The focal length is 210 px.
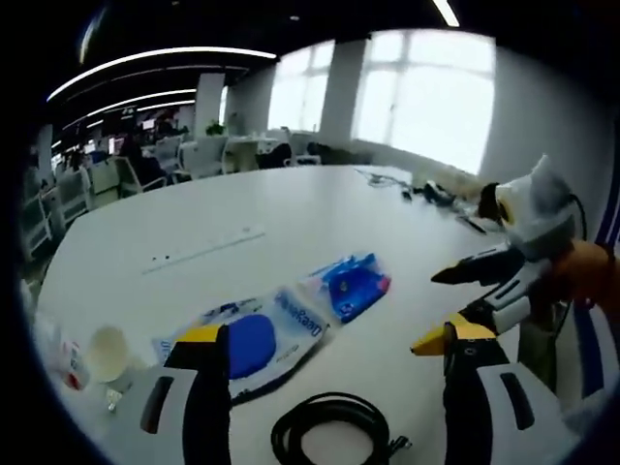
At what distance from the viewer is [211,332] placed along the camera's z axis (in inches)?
3.38

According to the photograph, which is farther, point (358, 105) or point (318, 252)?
point (358, 105)

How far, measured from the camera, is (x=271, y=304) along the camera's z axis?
270mm

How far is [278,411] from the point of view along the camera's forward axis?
0.496 feet

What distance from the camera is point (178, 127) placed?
362.0 cm

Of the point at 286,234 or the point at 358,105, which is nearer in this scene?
the point at 286,234

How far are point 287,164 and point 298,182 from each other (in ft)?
5.109

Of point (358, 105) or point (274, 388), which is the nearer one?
point (274, 388)

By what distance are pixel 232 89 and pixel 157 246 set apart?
639.3 cm

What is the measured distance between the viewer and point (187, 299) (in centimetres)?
25.0

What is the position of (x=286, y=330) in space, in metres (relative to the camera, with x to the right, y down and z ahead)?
(-0.056, 0.117, 0.239)

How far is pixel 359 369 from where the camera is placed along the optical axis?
0.211 m

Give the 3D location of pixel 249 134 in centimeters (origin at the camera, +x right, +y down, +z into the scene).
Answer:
(-190.2, -245.1, 410.2)

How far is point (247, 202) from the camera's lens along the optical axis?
59.1 centimetres

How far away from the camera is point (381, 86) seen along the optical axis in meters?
1.980

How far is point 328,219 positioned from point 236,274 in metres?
0.308

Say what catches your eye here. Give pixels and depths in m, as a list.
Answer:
- white tabletop (291, 218): 0.534 m

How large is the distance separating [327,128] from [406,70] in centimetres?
142.0
